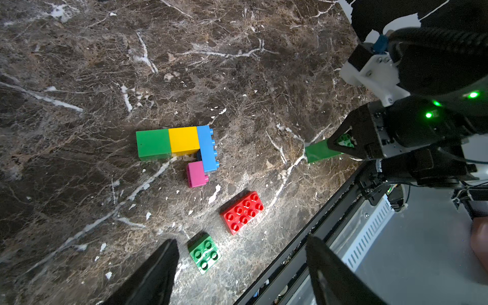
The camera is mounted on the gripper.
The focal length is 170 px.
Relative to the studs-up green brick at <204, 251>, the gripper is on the right.
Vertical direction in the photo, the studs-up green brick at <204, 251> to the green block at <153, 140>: up.
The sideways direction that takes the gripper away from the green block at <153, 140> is right.
